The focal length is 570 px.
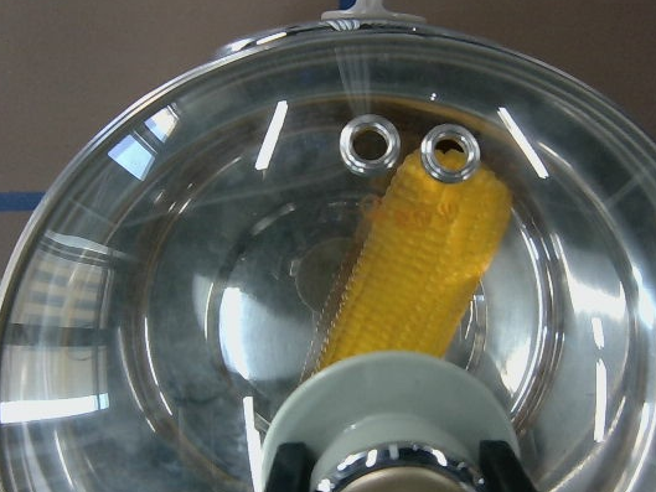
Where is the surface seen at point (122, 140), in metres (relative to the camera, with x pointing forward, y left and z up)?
(0.177, 0.062, 0.032)

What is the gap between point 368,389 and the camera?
0.484 ft

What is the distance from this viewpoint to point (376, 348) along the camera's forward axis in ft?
0.737

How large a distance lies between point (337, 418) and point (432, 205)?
0.099 m

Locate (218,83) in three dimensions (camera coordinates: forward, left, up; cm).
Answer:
(18.1, 3.4, 5.1)

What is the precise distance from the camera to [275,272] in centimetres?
28.0

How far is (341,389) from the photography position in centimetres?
14.7

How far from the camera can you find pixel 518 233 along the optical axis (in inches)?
9.36

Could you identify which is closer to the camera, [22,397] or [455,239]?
[22,397]

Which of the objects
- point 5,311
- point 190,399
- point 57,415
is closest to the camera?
point 5,311

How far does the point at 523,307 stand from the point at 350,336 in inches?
3.27

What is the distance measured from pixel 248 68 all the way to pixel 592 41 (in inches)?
8.12

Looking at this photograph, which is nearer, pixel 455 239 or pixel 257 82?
pixel 257 82

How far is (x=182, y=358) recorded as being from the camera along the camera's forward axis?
258 mm

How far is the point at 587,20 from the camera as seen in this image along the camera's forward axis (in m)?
0.295

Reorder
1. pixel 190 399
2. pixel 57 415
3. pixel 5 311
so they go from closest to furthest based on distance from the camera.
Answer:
pixel 5 311
pixel 57 415
pixel 190 399

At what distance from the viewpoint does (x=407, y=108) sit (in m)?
0.204

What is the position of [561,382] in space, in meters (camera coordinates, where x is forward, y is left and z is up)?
(0.241, -0.100, -0.059)

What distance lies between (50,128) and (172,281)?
0.120 metres

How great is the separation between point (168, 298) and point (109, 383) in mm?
44

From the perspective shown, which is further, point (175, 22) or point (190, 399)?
point (175, 22)

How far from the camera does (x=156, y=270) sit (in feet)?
0.774
